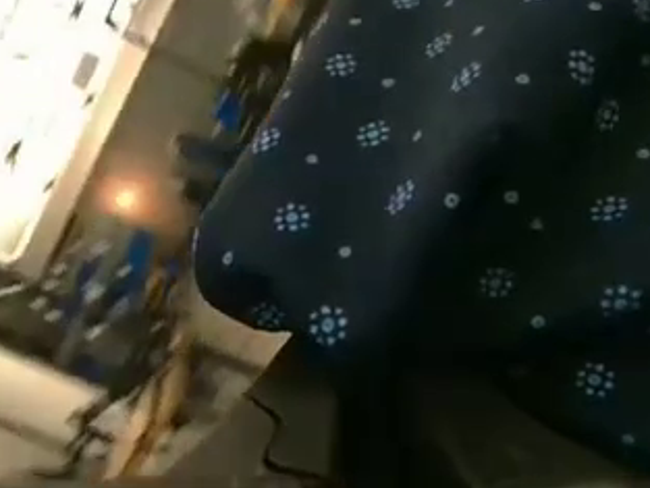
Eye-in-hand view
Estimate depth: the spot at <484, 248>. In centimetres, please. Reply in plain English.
Seen from the camera, the spot at <484, 248> lies at a depth of 9.1 cm.

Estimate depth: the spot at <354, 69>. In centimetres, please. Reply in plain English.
Seen from the camera, the spot at <354, 69> lies at a depth of 10.1 cm.

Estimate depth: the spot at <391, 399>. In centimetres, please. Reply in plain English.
Seen from the camera, the spot at <391, 399> lies at a depth of 8.4 cm.

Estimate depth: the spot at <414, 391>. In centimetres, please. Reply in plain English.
Seen from the camera, the spot at <414, 391> lies at a depth of 7.9 cm.

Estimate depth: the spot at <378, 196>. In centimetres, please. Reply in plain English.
Seen from the camera, the spot at <378, 196> lies at a depth of 9.3 cm.

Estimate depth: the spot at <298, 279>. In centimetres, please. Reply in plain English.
Seen from the camera, the spot at <298, 279> lies at a depth of 9.0 cm.

